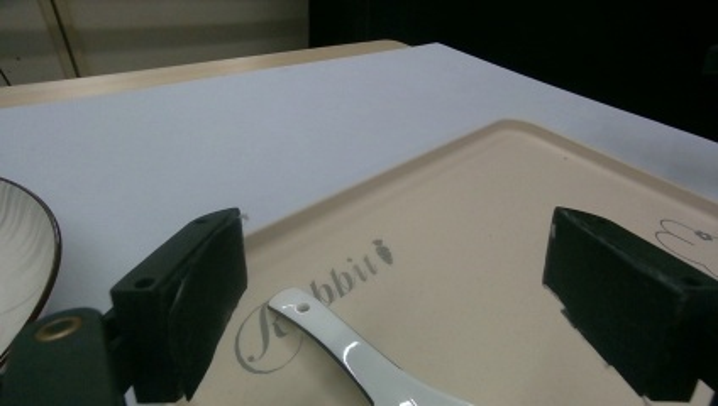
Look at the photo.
I'd like the distance from the camera to pixel column 327, row 186. [cm] -> 26.0
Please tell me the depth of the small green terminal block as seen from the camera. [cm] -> No small green terminal block in this image
Give the pixel coordinates of a spoon handle. -> column 339, row 344
Please report the distance between the lens and pixel column 532, row 373. [cm] -> 16.7
